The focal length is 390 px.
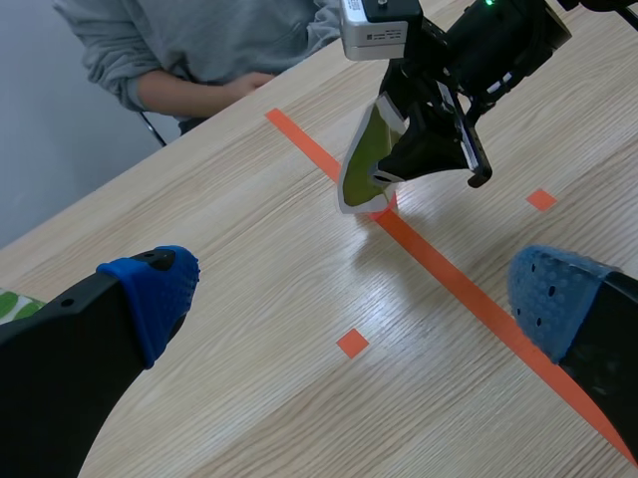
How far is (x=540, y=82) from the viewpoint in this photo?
0.41 m

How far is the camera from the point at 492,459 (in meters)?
0.26

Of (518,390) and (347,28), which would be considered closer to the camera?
(347,28)

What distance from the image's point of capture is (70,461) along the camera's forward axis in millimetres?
70

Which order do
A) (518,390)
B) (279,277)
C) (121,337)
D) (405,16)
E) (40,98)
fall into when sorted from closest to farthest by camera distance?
1. (121,337)
2. (405,16)
3. (518,390)
4. (279,277)
5. (40,98)

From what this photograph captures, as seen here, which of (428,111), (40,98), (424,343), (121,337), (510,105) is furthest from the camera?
(40,98)

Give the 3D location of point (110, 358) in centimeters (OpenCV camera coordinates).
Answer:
(-4.3, 2.3, 7.9)

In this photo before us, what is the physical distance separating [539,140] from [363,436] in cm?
31.5

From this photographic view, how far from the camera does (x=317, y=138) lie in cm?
45.3

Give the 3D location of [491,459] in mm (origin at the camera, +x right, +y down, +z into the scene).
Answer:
(113, 142, 258)

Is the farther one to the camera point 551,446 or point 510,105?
point 510,105

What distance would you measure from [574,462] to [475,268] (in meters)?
0.15

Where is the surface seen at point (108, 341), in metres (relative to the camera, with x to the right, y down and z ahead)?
(-0.043, 0.019, 0.078)

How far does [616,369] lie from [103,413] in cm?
10.5

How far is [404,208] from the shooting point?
37.6 cm

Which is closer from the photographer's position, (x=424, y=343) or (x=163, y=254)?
(x=163, y=254)

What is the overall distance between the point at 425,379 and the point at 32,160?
3.081 ft

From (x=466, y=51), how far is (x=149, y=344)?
0.819ft

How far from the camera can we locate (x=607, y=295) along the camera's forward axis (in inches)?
3.09

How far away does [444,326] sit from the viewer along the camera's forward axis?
311 mm

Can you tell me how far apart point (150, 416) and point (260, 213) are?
216 mm

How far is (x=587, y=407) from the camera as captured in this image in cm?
25.9

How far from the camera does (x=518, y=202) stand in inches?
13.71
